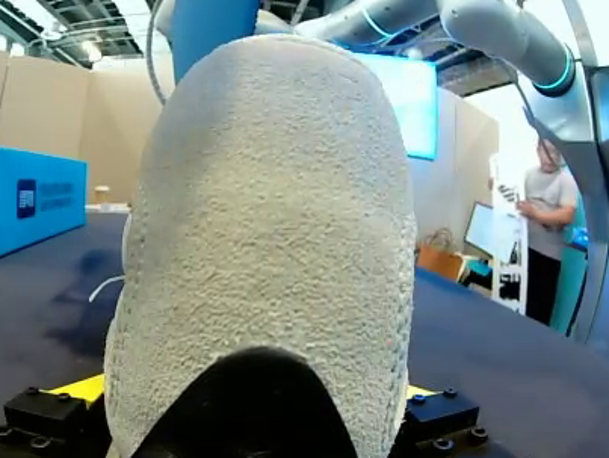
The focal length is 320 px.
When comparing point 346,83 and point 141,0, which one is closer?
point 346,83

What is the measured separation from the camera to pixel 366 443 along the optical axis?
66mm

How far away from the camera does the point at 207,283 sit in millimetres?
67

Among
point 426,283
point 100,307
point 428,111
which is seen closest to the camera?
point 100,307

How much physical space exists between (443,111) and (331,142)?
8.721 feet

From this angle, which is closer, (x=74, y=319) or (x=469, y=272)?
(x=74, y=319)

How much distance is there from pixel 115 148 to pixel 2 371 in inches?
101.14

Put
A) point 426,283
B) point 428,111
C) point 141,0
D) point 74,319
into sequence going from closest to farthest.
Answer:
point 74,319 < point 426,283 < point 428,111 < point 141,0

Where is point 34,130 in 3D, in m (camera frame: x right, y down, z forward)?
(-1.995, -0.825, 1.706)

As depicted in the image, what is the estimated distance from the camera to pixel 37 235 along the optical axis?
1.171ft

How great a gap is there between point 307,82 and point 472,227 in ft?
9.294

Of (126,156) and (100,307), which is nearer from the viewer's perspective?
(100,307)

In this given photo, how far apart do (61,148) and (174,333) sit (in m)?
2.815

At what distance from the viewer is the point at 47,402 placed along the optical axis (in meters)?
0.059

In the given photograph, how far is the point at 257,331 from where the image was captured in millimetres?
66

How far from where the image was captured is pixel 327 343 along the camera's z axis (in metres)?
0.068

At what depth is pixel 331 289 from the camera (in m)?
0.072

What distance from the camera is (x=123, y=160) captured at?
2185mm

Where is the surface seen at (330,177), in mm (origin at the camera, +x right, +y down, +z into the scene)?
(7, -13, 79)

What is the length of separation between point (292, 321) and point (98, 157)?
2.736m

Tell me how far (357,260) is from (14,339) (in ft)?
0.655

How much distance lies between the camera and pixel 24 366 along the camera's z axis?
106 millimetres

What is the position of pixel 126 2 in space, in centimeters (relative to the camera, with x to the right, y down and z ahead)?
(-249.8, -364.9, 346.6)
